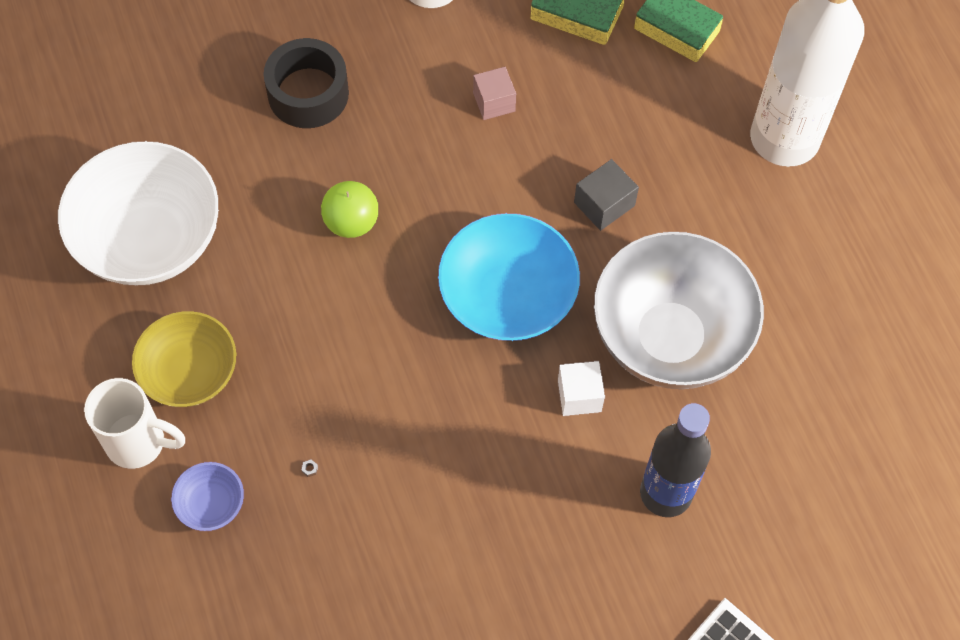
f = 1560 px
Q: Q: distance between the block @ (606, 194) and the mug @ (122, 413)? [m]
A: 0.62 meters
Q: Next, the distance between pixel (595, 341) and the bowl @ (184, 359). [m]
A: 0.48 meters
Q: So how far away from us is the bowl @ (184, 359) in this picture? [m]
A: 1.82 meters
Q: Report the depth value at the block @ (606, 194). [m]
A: 1.87 meters
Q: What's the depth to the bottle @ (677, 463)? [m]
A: 1.61 meters
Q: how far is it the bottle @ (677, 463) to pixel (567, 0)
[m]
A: 0.69 meters
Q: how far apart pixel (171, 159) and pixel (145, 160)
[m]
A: 0.03 meters
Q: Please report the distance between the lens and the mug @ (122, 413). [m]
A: 1.78 meters
